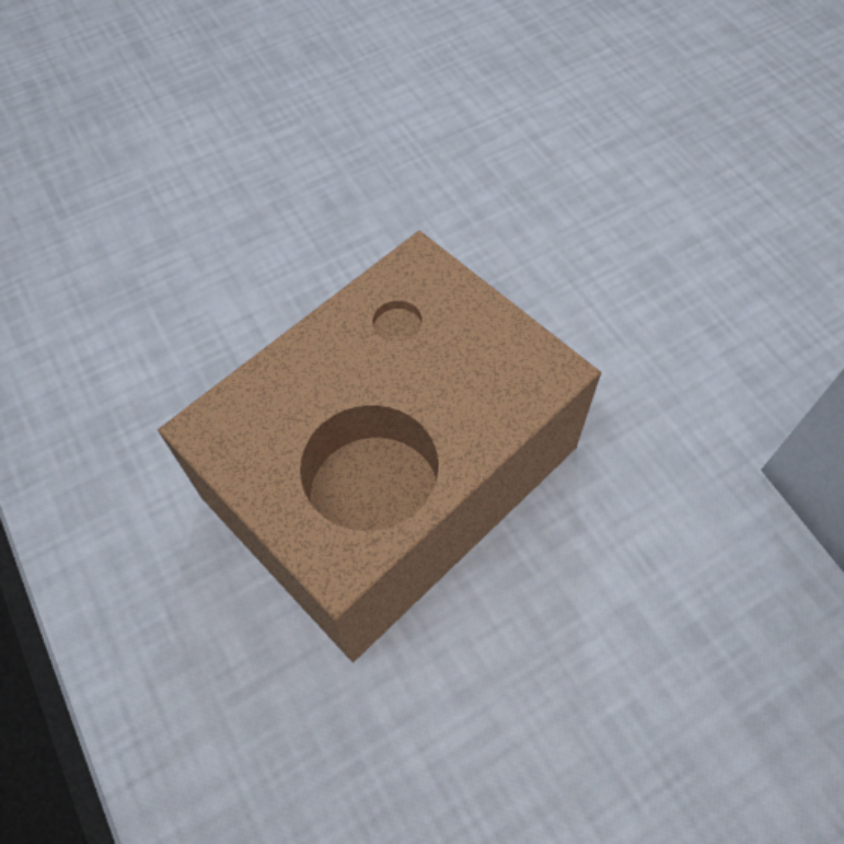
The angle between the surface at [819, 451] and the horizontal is 90 deg.
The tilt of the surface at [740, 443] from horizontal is 0 deg.
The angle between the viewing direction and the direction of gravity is 28 deg.
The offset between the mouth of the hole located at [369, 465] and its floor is 0.8 inches.
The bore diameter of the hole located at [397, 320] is 0.6 inches.
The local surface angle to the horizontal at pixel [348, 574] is 0 deg.
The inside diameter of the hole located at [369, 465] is 1.5 inches.
